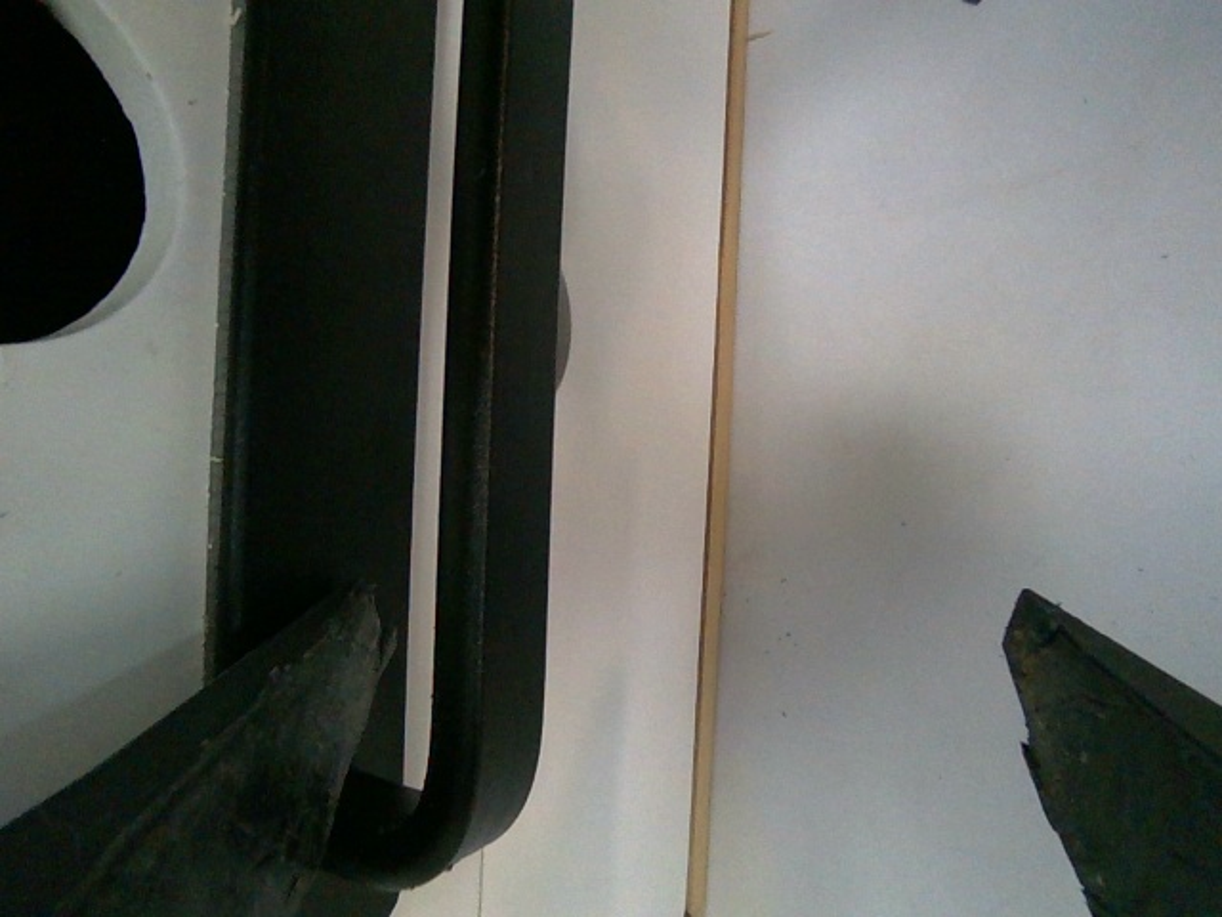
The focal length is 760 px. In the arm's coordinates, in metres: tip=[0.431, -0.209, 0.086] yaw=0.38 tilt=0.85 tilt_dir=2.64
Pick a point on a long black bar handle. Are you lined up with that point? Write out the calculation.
Long black bar handle: pixel (506, 383)
Spot straight below the gripper: (915, 588)
Offset right in the picture ≈ -0.005 m
Offset up in the picture ≈ 0.029 m
Picture right, in the arm's axes = (cos(yaw), sin(yaw)) = (cos(0.38), sin(0.38)) = (0.929, 0.371)
Picture up, in the arm's axes = (-sin(yaw), cos(yaw)) = (-0.371, 0.929)
Move = offset right × picture right + offset up × picture up = -0.005 × (0.929, 0.371) + 0.029 × (-0.371, 0.929) = (-0.015, 0.025) m
Goal = tip + move = (0.431, -0.209) + (-0.015, 0.025) = (0.416, -0.184) m
Length of the move = √((-0.015)² + 0.025²) = 0.029 m
Lined up (within 0.02 m)? 0.029 ≥ 0.02, so no
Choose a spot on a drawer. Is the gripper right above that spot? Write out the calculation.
Drawer: pixel (115, 480)
Spot straight below the gripper: (915, 588)
Offset right in the picture ≈ -0.039 m
Offset up in the picture ≈ 0.017 m
Picture right, in the arm's axes = (cos(yaw), sin(yaw)) = (cos(0.38), sin(0.38)) = (0.929, 0.371)
Picture up, in the arm's axes = (-sin(yaw), cos(yaw)) = (-0.371, 0.929)
Move = offset right × picture right + offset up × picture up = -0.039 × (0.929, 0.371) + 0.017 × (-0.371, 0.929) = (-0.043, 0.001) m
Goal = tip + move = (0.431, -0.209) + (-0.043, 0.001) = (0.388, -0.208) m
Length of the move = √((-0.043)² + 0.001²) = 0.043 m
Lined up (within 0.02 m)? 0.043 ≥ 0.02, so no
